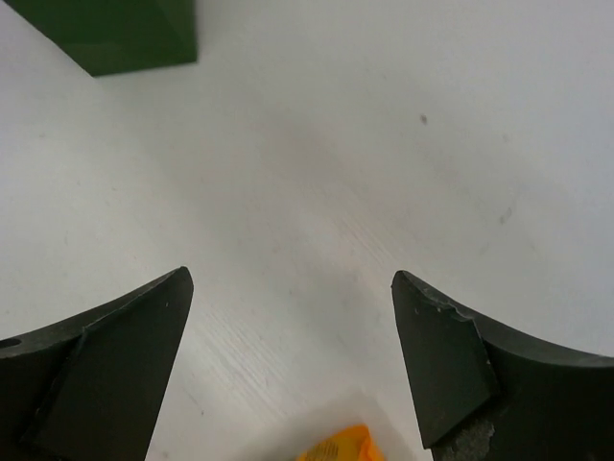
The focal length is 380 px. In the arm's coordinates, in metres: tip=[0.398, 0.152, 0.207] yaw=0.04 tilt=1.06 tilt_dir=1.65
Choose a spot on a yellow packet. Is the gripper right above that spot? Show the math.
Yellow packet: at (352, 444)
Where the gripper would land: (315, 291)
Gap right in the image ≈ 0.029 m
Gap up in the image ≈ -0.112 m
Image right, in the arm's axes = (cos(yaw), sin(yaw)) = (cos(0.04), sin(0.04)) = (0.999, 0.040)
Image up, in the arm's axes = (-sin(yaw), cos(yaw)) = (-0.040, 0.999)
Move = gap right × image right + gap up × image up = 0.029 × (0.999, 0.040) + (-0.112) × (-0.040, 0.999) = (0.033, -0.111) m
New position = tip + move = (0.398, 0.152) + (0.033, -0.111) = (0.431, 0.041) m
Distance to move = √(0.033² + (-0.111)²) = 0.116 m
Lined up (within 0.02 m)? 0.116 ≥ 0.02, so no
